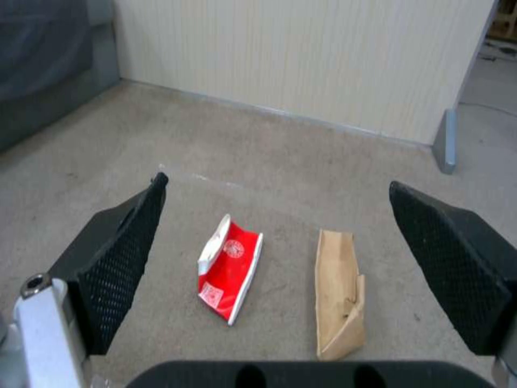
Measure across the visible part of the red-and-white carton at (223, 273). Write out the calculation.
Actual span ≈ 14.9 cm
Opposite edges: (209, 306), (243, 229)
Span in pixels = √((243 - 209)² + (306 - 229)²) = 84 px
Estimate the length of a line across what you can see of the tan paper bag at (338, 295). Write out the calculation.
Actual span ≈ 7.9 cm
Opposite edges: (315, 295), (364, 295)
Span in pixels = 364 - 315 = 49 px
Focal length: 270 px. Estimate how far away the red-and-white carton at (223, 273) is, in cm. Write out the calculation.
Depth = focal length · actual span / span in pixels = 270 · 14.9 / 84 = 47.9 cm
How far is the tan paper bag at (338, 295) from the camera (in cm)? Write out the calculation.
Depth = focal length · actual span / span in pixels = 270 · 7.9 / 49 = 43.5 cm
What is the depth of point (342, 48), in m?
0.88
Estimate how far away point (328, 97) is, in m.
0.95
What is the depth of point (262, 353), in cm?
40.5
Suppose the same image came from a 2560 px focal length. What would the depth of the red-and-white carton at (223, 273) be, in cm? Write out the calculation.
Depth = focal length · actual span / span in pixels = 2560 · 14.9 / 84 = 454.1 cm
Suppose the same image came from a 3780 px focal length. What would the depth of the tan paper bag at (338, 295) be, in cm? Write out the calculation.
Depth = focal length · actual span / span in pixels = 3780 · 7.9 / 49 = 609.4 cm
